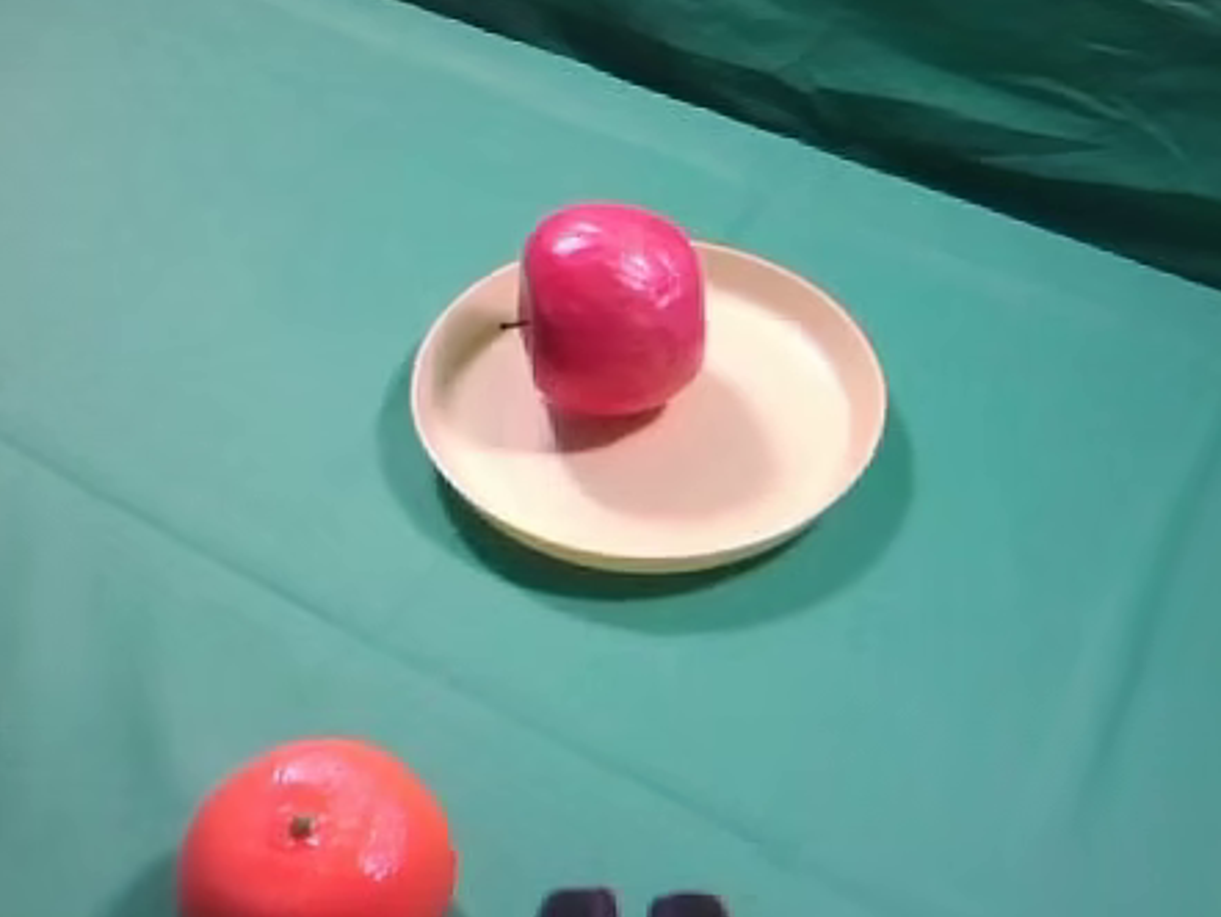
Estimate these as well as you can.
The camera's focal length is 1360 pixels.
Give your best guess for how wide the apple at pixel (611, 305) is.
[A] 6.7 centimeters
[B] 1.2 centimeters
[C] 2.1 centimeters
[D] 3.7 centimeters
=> A
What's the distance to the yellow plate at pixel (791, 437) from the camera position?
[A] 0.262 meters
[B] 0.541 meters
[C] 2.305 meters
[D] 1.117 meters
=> B
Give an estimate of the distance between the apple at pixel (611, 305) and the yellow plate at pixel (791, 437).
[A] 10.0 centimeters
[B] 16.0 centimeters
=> A
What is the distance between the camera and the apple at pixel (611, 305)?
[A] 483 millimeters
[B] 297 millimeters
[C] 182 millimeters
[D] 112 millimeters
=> A
